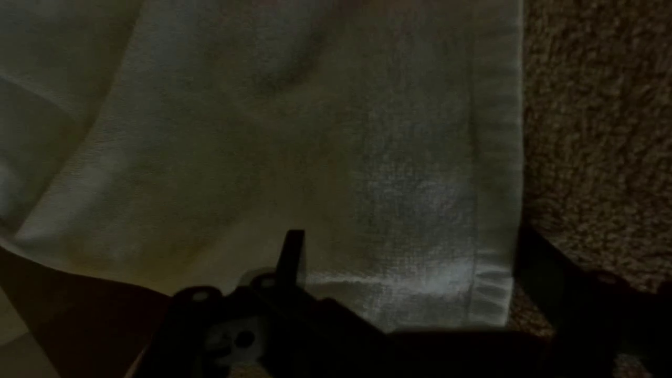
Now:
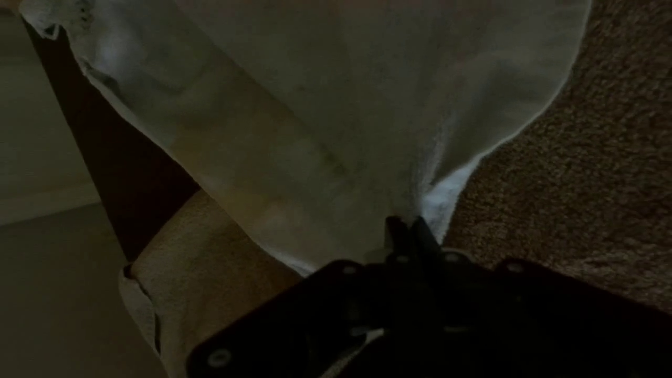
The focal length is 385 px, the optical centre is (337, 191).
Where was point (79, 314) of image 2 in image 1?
out of view
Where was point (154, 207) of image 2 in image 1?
[105, 357]
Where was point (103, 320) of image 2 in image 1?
out of view
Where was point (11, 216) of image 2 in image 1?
out of view
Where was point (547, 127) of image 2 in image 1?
[600, 238]
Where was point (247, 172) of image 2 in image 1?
hidden
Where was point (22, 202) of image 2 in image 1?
out of view
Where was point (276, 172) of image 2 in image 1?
hidden
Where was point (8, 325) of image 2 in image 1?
out of view
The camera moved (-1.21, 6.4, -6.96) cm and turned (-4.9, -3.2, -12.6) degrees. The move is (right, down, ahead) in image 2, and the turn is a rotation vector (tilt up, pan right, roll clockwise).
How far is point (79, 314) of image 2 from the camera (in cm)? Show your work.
Match in image 1: out of view, so can't triangulate
Depth by eye ≈ 150.9 cm
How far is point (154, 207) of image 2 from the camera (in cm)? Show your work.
Match in image 1: (105, 357)
Lens distortion: small
Corrected for the turn = (105, 357) rotated by (4.9, 3.2, 12.6) degrees = (114, 266)
Shift in y = 266 - 207 = 59 px
Pixels from centre = 266 - 191 = 75 px
Depth = (focal length · move down - pixels from centre · move ahead) / shift = (385 · 6.4 - 75 · (-6.96)) / 59 = (2464 - (-522)) / 59 = 2986 / 59 = 50.6 cm
